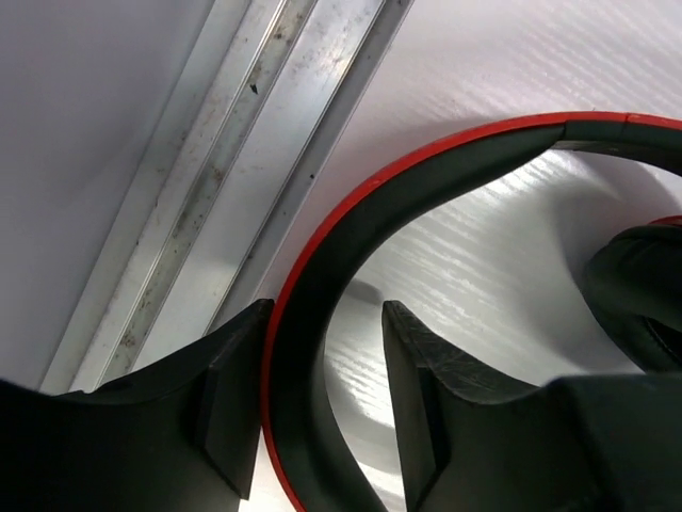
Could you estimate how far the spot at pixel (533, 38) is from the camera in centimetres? 13.6 cm
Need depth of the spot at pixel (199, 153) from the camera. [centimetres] 15.1 cm
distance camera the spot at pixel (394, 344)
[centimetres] 12.2 cm
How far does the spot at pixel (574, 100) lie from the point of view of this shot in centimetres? 14.2 cm
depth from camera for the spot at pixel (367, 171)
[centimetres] 14.5 cm
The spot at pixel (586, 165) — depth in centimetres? 14.8 cm
